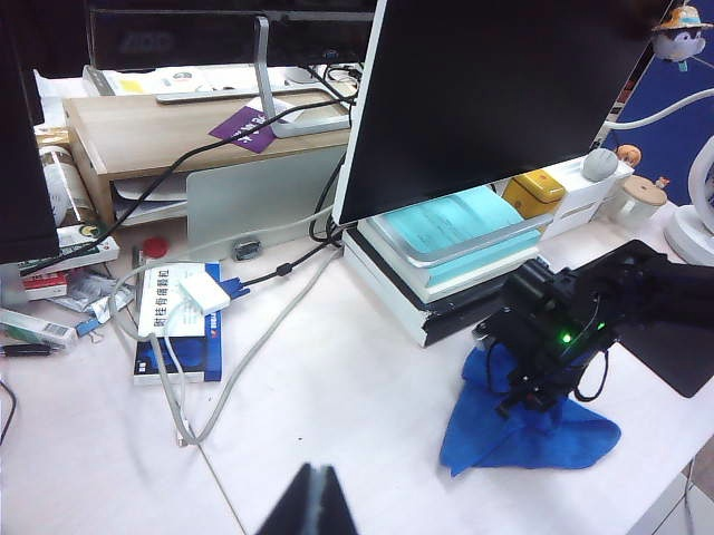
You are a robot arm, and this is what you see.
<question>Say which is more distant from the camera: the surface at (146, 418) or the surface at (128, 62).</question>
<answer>The surface at (128, 62)</answer>
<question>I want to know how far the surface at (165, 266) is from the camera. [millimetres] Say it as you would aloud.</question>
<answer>Seven hundred five millimetres</answer>
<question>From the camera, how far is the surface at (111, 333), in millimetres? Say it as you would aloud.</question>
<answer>Six hundred thirty-seven millimetres</answer>
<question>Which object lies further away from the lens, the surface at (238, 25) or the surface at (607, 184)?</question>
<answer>The surface at (607, 184)</answer>
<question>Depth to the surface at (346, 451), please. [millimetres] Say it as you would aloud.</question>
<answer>Five hundred ninety millimetres</answer>
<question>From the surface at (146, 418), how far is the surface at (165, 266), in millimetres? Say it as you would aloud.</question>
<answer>Two hundred twenty-one millimetres</answer>
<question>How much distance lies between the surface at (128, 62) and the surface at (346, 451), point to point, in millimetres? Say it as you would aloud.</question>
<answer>Five hundred seventy-six millimetres</answer>
